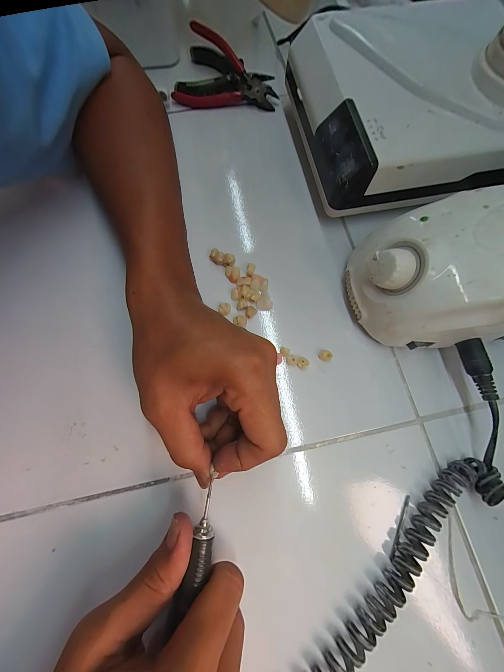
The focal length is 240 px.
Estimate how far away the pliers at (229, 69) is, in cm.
27.2
